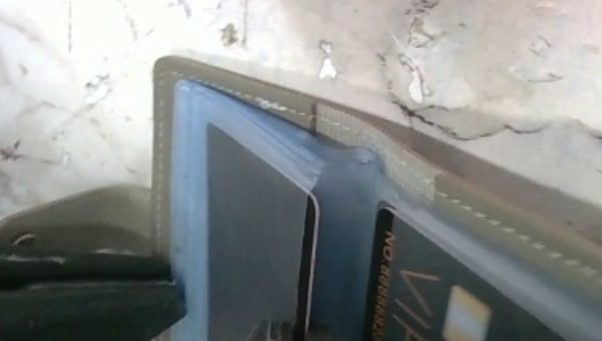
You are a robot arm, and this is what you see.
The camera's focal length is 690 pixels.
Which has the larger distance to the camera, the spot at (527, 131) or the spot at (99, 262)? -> The spot at (99, 262).
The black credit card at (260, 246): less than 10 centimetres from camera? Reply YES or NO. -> NO
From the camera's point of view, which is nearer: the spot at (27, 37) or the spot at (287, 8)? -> The spot at (287, 8) sits closer.
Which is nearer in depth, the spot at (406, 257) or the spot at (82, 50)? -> Closer: the spot at (406, 257)
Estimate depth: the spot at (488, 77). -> It's about 13.8 centimetres away.
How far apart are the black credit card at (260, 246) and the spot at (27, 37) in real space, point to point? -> Somewhere around 12.0 centimetres.
